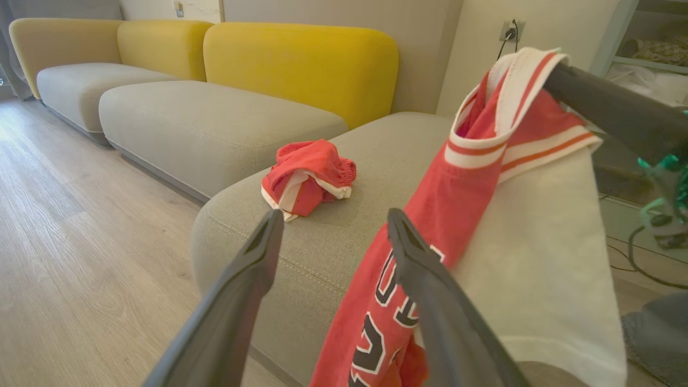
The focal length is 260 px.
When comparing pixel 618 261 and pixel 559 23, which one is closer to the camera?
pixel 618 261

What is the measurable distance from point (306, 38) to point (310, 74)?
6.12 inches

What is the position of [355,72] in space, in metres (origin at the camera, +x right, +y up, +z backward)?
(0.054, 0.468, -1.094)

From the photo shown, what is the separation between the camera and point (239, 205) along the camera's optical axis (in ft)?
1.52

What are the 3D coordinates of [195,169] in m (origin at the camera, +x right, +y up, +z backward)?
(-0.490, 0.051, -0.881)

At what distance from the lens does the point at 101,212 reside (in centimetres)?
95.9

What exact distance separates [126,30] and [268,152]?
88.34 inches

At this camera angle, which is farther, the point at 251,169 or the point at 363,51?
the point at 363,51

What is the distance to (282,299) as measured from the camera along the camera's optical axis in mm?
374

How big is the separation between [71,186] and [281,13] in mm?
1379

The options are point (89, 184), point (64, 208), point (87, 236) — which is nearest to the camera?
point (87, 236)

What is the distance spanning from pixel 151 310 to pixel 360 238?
0.61 meters

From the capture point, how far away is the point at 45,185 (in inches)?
42.43

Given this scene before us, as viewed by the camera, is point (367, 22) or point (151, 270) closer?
point (151, 270)

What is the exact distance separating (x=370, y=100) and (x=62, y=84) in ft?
5.88

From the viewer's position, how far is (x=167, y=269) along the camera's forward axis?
758mm

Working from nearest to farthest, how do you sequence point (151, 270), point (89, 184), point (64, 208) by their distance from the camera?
point (151, 270)
point (64, 208)
point (89, 184)

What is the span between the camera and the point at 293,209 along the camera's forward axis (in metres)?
0.42

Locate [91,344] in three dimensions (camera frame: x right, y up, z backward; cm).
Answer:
(-55.8, -35.7, -55.4)

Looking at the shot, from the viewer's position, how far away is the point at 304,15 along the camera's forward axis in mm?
1457

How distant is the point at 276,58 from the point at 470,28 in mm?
934

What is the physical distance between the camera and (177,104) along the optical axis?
39.68 inches

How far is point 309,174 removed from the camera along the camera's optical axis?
373mm
